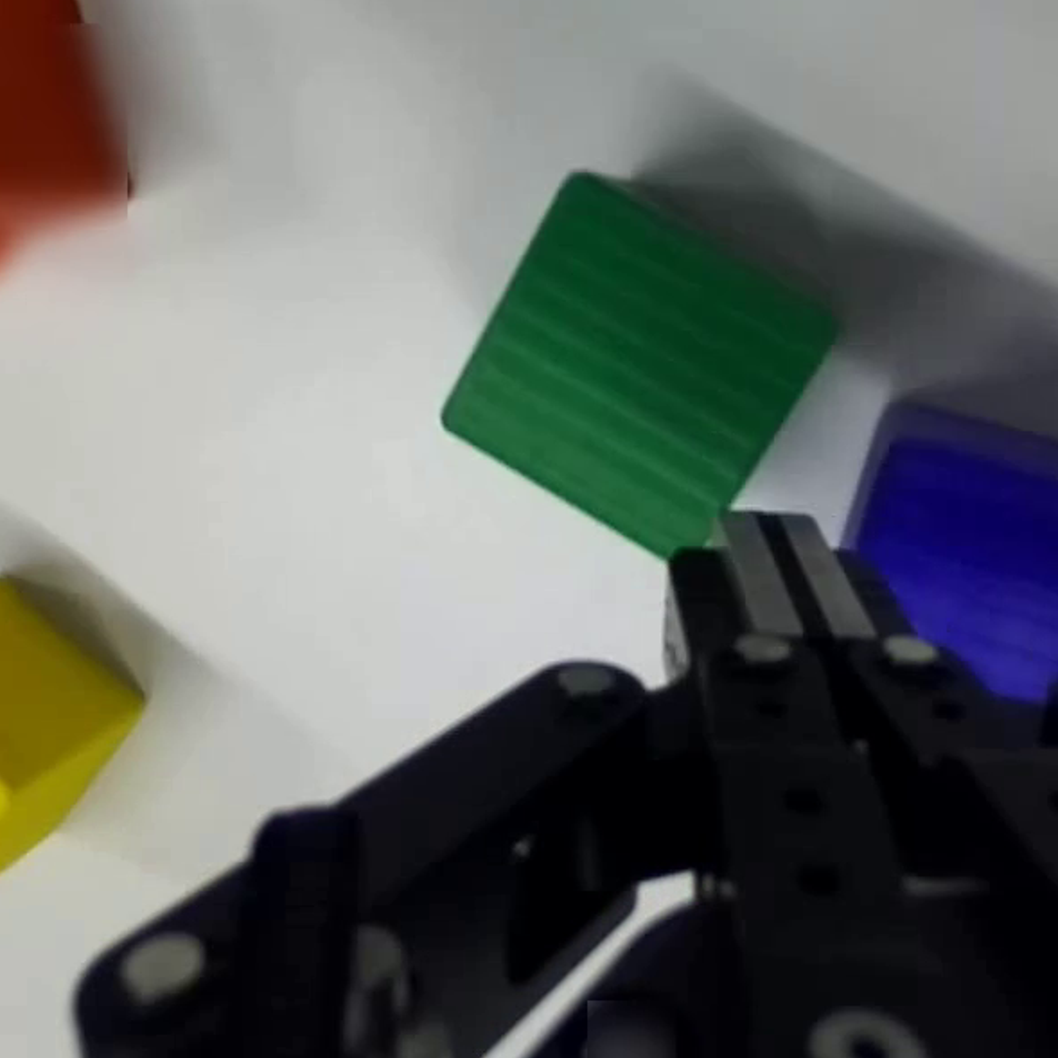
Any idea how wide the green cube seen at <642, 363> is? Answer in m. about 0.050 metres
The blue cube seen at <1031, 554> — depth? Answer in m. about 0.185 metres
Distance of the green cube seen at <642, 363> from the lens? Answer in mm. about 196 millimetres
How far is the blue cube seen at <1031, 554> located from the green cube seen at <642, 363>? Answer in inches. about 2.6 inches
